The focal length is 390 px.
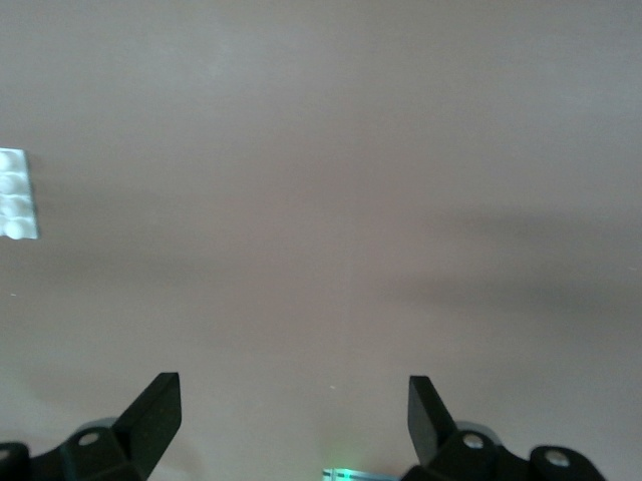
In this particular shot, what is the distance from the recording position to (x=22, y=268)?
0.583 metres

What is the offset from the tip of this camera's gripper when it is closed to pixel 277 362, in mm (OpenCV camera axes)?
(-58, 119, 414)

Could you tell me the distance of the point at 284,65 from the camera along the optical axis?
45.7 centimetres

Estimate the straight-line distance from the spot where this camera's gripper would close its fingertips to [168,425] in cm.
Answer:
5.2

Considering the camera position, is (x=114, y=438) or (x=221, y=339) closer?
(x=114, y=438)

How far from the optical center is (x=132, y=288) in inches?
22.43

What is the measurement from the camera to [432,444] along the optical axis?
11.7cm

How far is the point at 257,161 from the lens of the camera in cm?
49.4

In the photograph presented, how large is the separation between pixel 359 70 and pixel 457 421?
49.7 cm

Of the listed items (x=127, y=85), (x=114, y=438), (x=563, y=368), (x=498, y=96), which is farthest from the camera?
(x=563, y=368)

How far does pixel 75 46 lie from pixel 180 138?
0.168 metres

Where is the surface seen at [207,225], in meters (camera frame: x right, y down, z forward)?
(-0.158, -0.022, 0.528)

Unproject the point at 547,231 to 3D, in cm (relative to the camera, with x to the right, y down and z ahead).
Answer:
(27.6, -1.2, 47.7)

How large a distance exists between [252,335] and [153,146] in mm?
294

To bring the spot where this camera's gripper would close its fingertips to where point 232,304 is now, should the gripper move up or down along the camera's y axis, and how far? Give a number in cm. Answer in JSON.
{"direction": "down", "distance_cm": 3.0}

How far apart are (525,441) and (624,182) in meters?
0.386

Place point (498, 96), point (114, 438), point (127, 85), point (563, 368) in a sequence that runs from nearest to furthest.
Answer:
point (114, 438) → point (498, 96) → point (127, 85) → point (563, 368)

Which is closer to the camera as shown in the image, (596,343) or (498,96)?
(498,96)

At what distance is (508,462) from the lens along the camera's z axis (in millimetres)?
102

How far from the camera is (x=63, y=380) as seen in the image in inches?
25.07

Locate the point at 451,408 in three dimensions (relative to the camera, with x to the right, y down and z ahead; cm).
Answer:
(18.8, 24.4, 56.5)

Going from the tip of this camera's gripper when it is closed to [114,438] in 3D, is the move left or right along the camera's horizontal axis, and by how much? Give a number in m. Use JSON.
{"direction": "left", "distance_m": 0.048}

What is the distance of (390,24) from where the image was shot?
43.2 centimetres

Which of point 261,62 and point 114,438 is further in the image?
point 261,62

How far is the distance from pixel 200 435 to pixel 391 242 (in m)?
0.454

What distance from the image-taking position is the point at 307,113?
1.542 ft

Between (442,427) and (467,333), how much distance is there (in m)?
0.450
